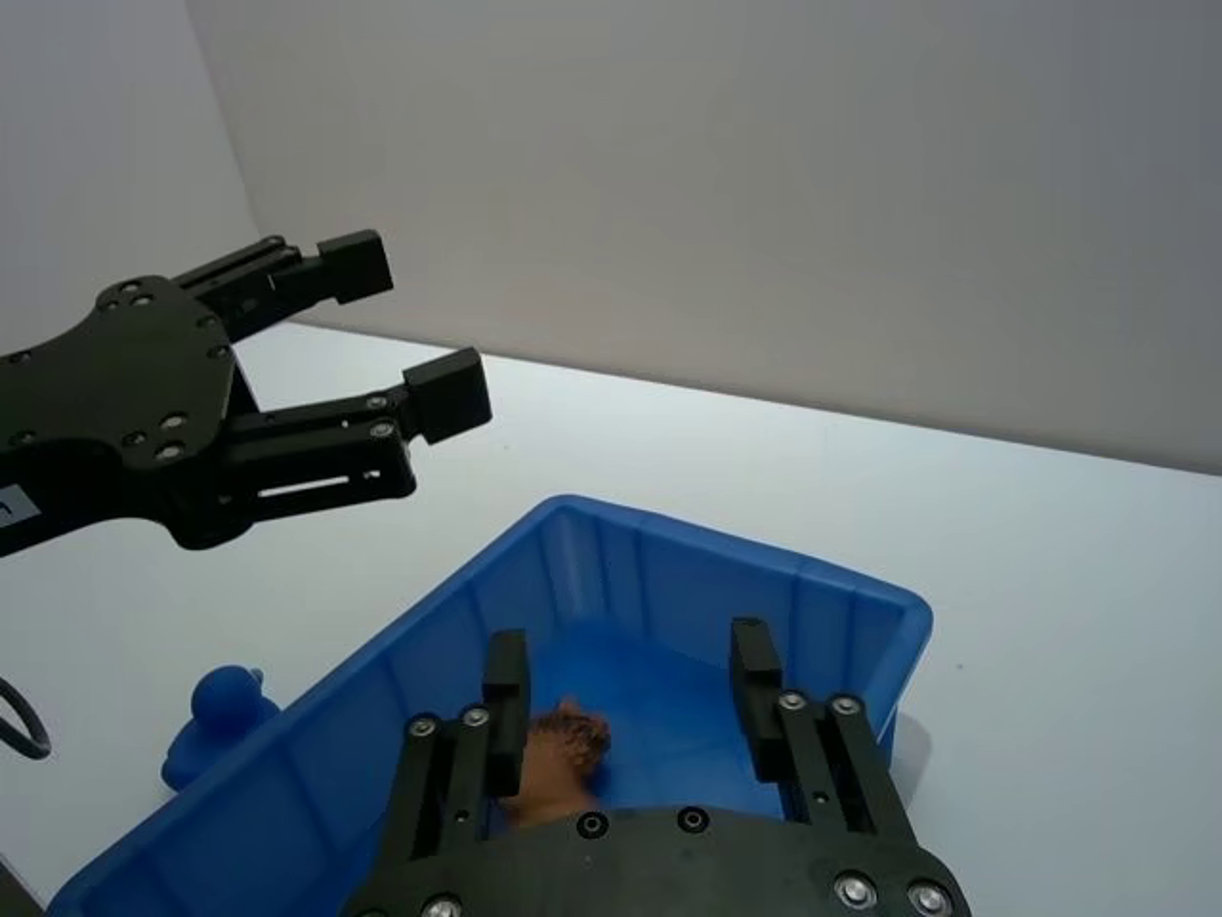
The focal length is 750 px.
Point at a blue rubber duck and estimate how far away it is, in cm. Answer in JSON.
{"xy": [226, 698], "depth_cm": 31.5}
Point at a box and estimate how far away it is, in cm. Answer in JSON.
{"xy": [631, 574], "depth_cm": 34.7}
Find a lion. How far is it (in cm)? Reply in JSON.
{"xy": [552, 755], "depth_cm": 28.4}
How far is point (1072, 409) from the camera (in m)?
0.464
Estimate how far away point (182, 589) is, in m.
0.460
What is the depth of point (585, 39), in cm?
51.7
